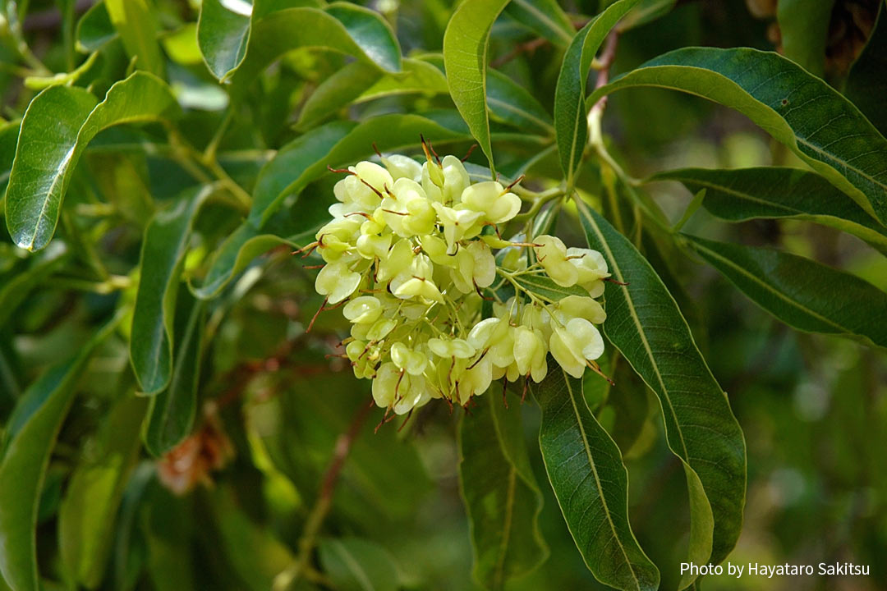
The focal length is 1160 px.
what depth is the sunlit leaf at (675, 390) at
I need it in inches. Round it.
Close to 12in.
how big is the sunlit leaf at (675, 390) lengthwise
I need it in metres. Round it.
Maybe 0.10m.
